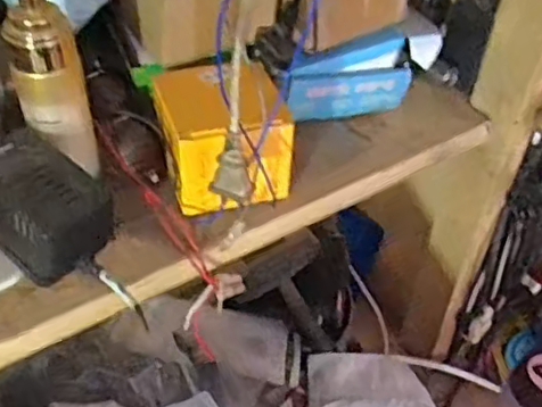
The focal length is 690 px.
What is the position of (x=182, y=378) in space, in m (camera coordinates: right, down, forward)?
(-0.078, 0.155, 0.613)

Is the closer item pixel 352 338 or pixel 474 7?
pixel 474 7

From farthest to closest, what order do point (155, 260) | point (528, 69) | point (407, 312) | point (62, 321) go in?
point (407, 312) > point (528, 69) > point (155, 260) > point (62, 321)

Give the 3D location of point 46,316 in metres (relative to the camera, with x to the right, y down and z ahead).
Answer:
(-0.137, 0.069, 0.427)

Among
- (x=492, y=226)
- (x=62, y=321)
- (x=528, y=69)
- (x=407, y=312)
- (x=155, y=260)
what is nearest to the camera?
(x=62, y=321)

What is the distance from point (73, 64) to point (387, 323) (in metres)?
0.552

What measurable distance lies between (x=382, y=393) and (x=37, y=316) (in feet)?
1.312

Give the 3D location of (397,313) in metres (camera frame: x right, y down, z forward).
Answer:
(0.158, 0.137, 0.853)

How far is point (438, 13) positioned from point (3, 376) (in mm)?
514

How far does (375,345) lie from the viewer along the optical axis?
0.847 m

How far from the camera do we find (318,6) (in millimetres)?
523

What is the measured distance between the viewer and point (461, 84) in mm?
631

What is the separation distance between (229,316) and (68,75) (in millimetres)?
383

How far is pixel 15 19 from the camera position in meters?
0.410

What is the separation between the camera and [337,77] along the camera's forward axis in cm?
55.8

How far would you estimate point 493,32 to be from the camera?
585 millimetres

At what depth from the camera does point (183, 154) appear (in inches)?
17.93

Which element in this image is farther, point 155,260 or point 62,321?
point 155,260

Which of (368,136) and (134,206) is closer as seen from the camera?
(134,206)

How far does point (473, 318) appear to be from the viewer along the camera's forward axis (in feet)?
2.530

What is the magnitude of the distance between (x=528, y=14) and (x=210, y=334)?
0.432 m

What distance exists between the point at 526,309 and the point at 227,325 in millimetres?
1417

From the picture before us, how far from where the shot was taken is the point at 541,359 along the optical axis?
1.981ft
